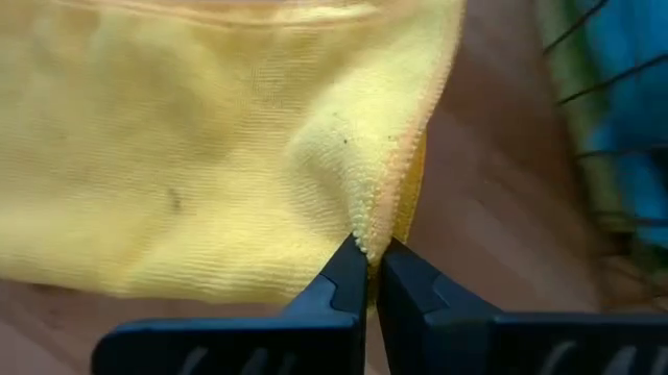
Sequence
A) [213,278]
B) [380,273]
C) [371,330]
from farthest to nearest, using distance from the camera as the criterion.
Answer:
[371,330] → [213,278] → [380,273]

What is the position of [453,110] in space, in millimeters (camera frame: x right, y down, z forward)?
(61, -41, 179)

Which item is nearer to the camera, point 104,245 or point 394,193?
point 394,193

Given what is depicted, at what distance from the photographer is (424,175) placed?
178 mm

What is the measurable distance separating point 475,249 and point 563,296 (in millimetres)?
53

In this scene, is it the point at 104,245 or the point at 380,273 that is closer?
the point at 380,273

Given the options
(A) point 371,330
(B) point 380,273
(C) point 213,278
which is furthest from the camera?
(A) point 371,330

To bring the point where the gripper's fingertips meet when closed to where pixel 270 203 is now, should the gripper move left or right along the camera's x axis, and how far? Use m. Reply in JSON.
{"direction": "left", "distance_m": 0.042}

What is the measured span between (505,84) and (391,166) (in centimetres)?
11.5

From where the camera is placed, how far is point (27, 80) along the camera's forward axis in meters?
0.171

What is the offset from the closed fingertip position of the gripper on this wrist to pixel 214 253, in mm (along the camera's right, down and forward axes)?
(-67, 11, 45)

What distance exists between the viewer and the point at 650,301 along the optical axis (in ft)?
0.584

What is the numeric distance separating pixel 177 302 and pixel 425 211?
13.6cm

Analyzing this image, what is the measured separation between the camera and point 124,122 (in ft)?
0.564

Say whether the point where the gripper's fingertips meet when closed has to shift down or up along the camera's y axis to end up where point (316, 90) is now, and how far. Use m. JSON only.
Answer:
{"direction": "up", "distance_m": 0.067}

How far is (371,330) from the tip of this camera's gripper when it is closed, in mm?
86

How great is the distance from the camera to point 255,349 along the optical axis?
36 mm

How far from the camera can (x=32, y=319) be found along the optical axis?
6.78 inches

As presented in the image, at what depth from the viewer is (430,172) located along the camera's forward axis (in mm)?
178

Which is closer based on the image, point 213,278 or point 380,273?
point 380,273

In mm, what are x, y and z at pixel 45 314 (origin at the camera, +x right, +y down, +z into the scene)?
(-150, 64, 172)

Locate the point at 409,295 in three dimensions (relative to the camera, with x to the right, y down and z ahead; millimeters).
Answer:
(14, 21, 66)

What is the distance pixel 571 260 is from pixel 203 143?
20.2 centimetres

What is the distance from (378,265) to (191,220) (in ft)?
0.370

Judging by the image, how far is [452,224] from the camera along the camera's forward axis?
0.177m

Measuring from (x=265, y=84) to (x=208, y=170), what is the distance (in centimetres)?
5.2

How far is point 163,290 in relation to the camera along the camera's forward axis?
0.158 m
